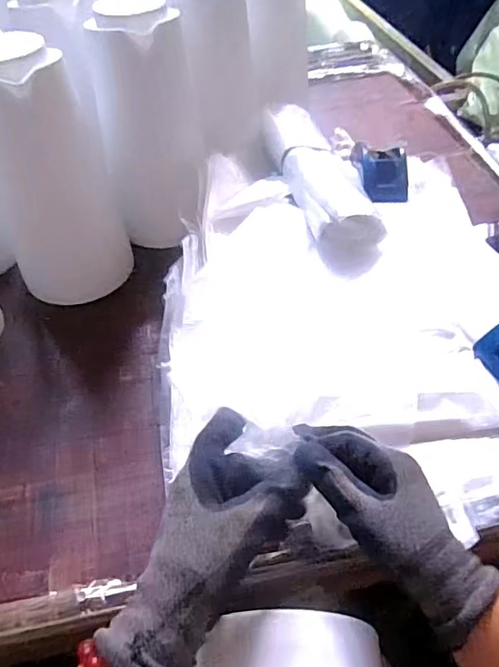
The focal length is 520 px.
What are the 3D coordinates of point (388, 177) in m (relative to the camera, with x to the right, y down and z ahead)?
(0.175, -0.196, 0.680)

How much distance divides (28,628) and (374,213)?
0.50 m

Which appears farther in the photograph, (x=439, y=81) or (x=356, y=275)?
(x=439, y=81)

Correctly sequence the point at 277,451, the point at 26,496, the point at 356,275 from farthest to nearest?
the point at 356,275 > the point at 26,496 > the point at 277,451

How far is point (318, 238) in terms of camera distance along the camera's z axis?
580mm

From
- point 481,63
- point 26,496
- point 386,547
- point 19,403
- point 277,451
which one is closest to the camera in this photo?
point 386,547

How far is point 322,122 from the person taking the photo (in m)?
0.91

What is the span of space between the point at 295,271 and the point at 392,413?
0.20 metres

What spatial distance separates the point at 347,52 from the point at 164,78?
0.65 m

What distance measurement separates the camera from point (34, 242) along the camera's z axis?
566mm

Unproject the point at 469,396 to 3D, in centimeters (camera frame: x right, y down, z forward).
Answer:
(19.6, 5.7, 46.8)

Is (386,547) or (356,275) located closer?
(386,547)

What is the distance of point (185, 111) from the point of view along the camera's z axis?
0.60 metres

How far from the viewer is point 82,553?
39.9cm

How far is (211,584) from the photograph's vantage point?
0.941ft

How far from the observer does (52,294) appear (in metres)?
0.59

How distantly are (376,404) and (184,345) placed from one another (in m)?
0.19

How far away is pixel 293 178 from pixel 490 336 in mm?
292

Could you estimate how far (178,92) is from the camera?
0.59 metres

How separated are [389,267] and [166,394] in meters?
0.28

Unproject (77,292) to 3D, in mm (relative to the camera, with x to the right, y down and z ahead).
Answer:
(-191, -45, 582)

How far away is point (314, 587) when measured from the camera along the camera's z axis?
0.41m

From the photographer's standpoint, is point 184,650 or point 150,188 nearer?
point 184,650
